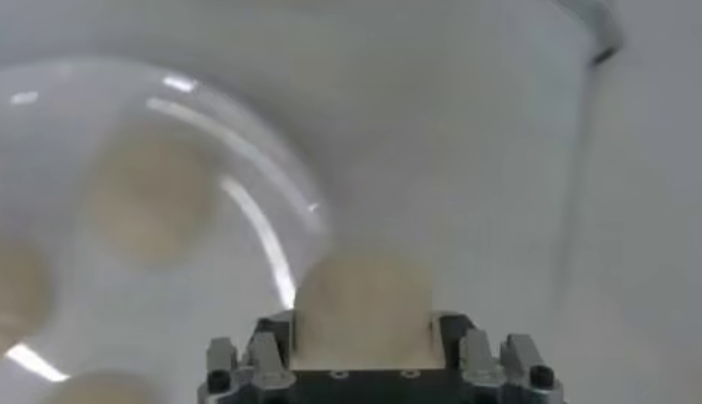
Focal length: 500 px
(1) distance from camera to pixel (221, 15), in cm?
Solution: About 35.1 centimeters from the camera.
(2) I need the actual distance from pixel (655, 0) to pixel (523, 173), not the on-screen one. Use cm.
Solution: About 20.6 centimeters.
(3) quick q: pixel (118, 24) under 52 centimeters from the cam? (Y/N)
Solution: Y
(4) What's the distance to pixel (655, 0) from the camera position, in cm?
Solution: Estimated at 45.0 centimeters.
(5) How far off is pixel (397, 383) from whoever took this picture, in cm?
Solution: Depth: 15.4 centimeters.
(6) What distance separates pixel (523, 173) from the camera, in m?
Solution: That's 0.419 meters.
